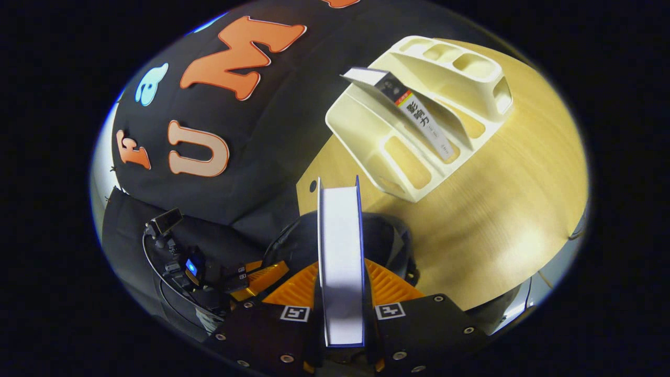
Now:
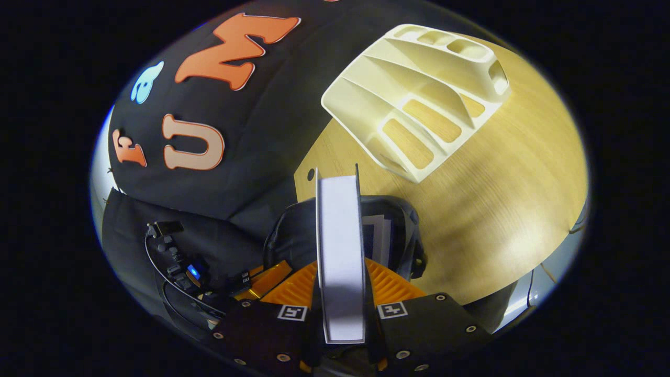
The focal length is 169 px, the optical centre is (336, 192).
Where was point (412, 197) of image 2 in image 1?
[407, 215]
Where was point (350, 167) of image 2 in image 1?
[351, 180]
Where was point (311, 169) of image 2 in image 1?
[313, 181]
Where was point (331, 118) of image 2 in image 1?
[332, 135]
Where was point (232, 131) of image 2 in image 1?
[237, 140]
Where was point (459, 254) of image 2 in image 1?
[449, 270]
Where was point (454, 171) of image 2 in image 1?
[450, 192]
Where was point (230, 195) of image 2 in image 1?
[233, 201]
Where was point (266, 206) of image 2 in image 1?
[267, 213]
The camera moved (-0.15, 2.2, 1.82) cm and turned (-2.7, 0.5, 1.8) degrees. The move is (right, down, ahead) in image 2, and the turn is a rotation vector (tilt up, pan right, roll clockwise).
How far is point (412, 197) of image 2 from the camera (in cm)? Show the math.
Match in image 1: (407, 215)
Lens distortion: small
With the camera's turn undone = (407, 215) rotated by (2.7, -0.5, -1.8) degrees = (405, 205)
Shift in y = 205 - 197 = 8 px, too small to triangulate
Depth ≈ 30.2 cm
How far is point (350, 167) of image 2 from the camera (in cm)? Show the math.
Match in image 1: (351, 180)
Lens distortion: small
With the camera's turn undone = (351, 180) rotated by (2.7, -0.5, -1.8) degrees = (349, 172)
Shift in y = 172 - 167 = 5 px, too small to triangulate
Depth ≈ 47.5 cm
